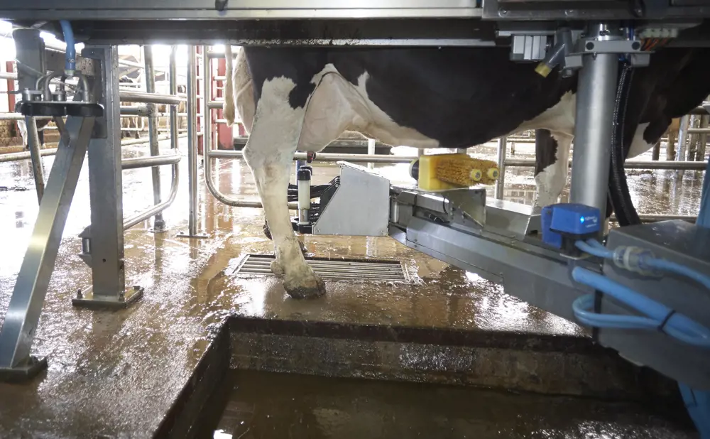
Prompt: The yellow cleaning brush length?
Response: I'd say 0.27 m.

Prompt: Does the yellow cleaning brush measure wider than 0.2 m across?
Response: nope

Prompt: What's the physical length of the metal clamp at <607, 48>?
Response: Roughly 0.20 m at its longest.

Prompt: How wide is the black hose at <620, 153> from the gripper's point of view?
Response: I'd estimate 0.04 m.

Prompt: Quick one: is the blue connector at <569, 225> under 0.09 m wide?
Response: nope

